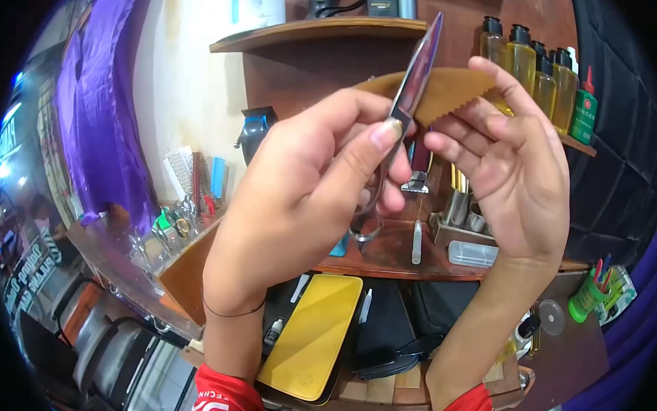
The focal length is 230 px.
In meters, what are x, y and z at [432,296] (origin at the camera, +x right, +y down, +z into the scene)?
(0.168, 0.146, 0.313)

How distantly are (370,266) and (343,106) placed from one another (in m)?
0.239

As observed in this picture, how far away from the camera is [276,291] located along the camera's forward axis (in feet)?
1.260

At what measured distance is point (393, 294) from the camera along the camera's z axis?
0.348m

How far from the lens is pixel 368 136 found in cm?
10.8

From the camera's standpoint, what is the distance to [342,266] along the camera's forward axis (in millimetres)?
300

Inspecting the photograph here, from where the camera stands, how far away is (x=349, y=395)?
0.228 m

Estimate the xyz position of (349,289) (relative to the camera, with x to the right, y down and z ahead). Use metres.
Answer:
(0.032, 0.132, 0.334)

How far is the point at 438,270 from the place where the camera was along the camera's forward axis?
273 mm

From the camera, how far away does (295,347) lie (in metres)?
0.256

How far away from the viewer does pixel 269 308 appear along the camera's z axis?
1.156 feet

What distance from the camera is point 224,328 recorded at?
0.139 metres

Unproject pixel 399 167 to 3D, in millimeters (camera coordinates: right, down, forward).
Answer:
(39, -21, 119)
